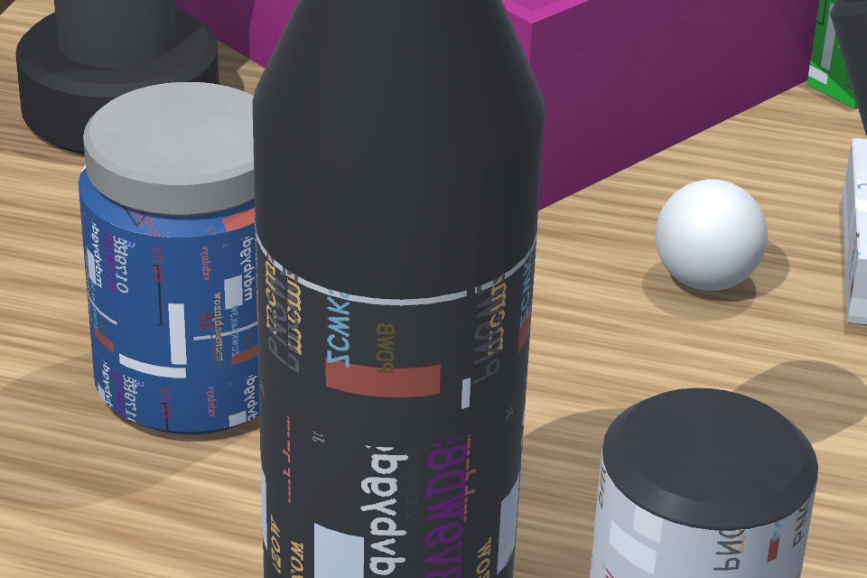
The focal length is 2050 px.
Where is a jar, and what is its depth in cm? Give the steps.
Position in the image: (172, 256)
Endpoints: (165, 83), (171, 433)
Size in the image = sqrt((171 - 165)**2 + (433 - 83)**2) = 350 px
Physical size ~ 11.9 cm
Distance = focal length * physical size / size in the image = 2050 * 11.9 / 350 = 69.7 cm
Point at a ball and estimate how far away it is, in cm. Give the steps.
Position in the image: (711, 235)
Endpoints: (672, 195), (750, 274)
Size in the image = sqrt((750 - 672)**2 + (274 - 195)**2) = 111 px
Physical size ~ 4.2 cm
Distance = focal length * physical size / size in the image = 2050 * 4.2 / 111 = 77.6 cm
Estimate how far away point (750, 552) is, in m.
0.490
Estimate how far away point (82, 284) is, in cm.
78.7
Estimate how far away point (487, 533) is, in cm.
58.4
